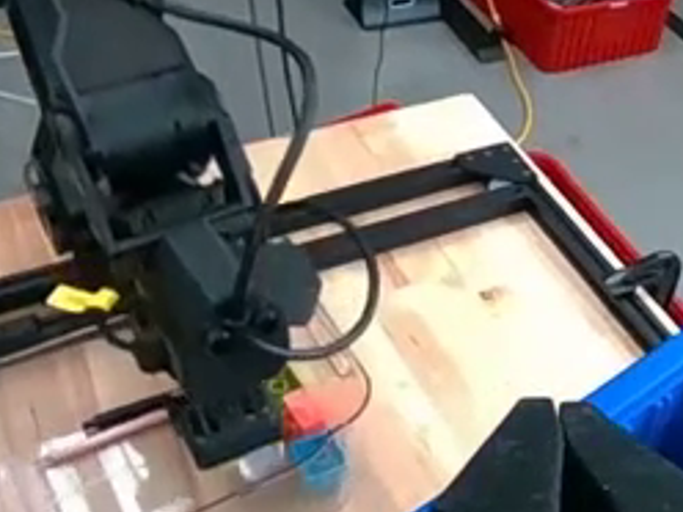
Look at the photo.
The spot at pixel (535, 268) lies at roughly 2.5 ft from the camera.
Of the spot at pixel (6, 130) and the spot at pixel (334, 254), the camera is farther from the spot at pixel (6, 130).
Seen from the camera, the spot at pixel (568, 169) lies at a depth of 6.9 ft.
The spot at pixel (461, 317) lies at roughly 2.4 ft from the camera.
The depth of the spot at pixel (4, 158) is 6.9 ft.
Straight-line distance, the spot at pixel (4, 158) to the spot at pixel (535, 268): 5.3 ft.
